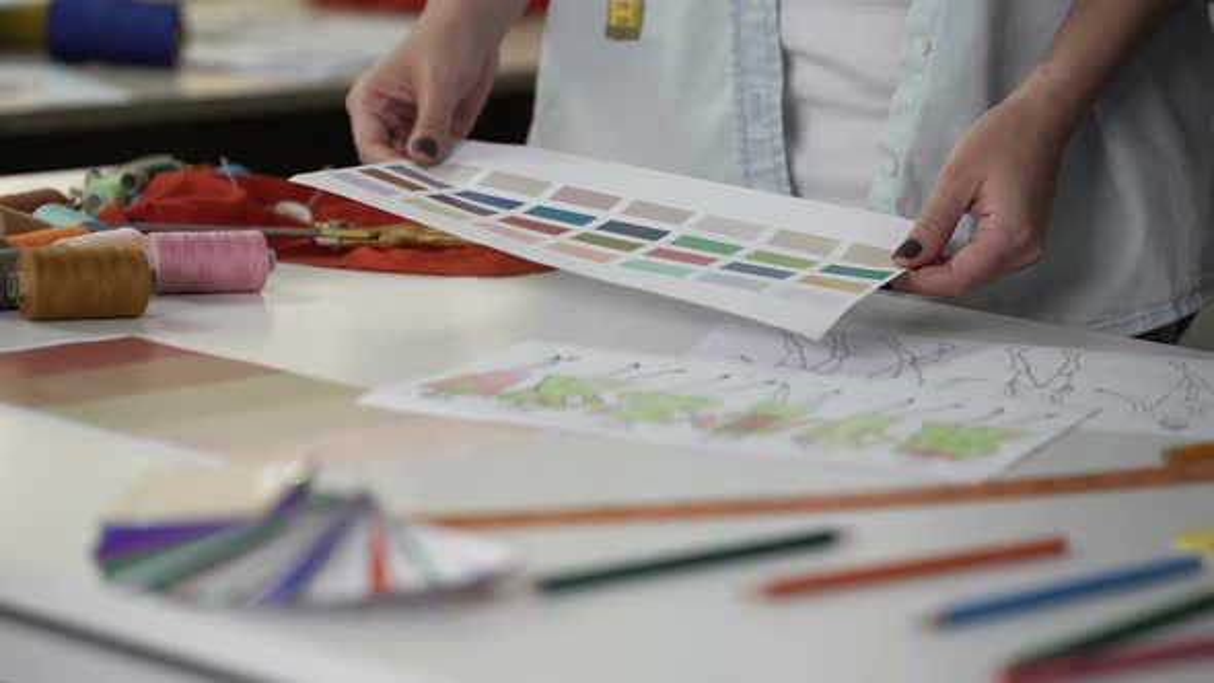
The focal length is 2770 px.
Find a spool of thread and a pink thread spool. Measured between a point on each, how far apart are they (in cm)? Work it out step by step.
Spool of thread: at (83, 282), depth ≈ 139.6 cm
Pink thread spool: at (208, 262), depth ≈ 147.2 cm
Difference across the image ≈ 5.4 cm
Depth difference = 147.2 - 139.6 = 7.6 cm
Distance = sqrt(difference across the image^2 + depth difference^2) = sqrt(5.4^2 + 7.6^2) = 9.3 cm
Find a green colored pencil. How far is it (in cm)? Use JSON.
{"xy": [684, 560], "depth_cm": 105.5}
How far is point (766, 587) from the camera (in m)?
1.037
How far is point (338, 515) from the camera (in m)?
1.032
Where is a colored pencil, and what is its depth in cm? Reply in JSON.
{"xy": [916, 566], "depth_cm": 105.7}
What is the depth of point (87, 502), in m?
1.112
